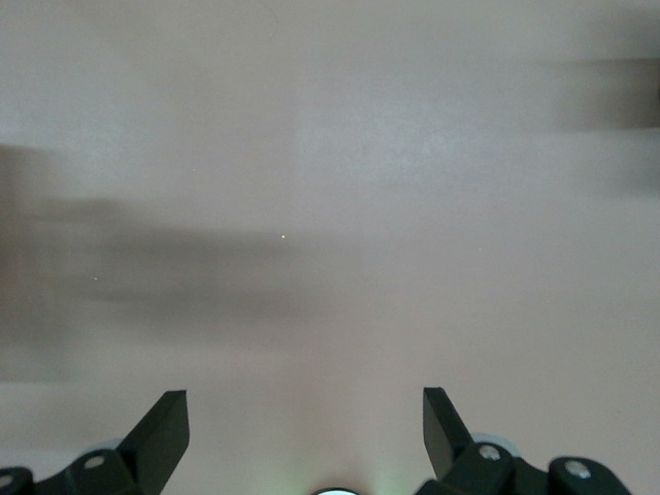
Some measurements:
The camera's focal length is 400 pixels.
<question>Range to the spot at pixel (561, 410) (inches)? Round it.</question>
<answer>26 inches</answer>
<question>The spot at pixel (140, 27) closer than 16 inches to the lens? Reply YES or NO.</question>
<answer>NO</answer>
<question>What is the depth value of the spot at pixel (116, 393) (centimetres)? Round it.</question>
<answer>68 centimetres</answer>
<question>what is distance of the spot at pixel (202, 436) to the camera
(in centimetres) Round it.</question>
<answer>69 centimetres</answer>
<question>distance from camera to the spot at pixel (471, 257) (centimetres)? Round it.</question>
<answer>63 centimetres</answer>
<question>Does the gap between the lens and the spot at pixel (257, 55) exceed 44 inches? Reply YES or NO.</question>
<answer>NO</answer>
